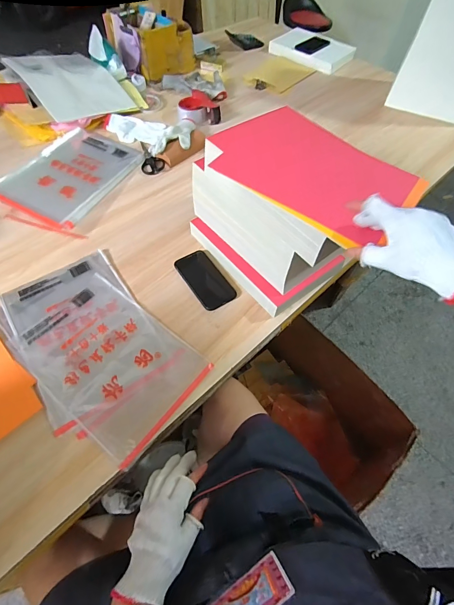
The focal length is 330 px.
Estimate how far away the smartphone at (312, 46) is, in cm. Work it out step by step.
Edges: (294, 48), (329, 41)
Real size across the view ≈ 14.6 cm
Apparent size = √((329 - 294)² + (48 - 41)²) = 36 px
Distance from the camera = focal length · real size / apparent size = 330 · 14.6 / 36 = 133.8 cm
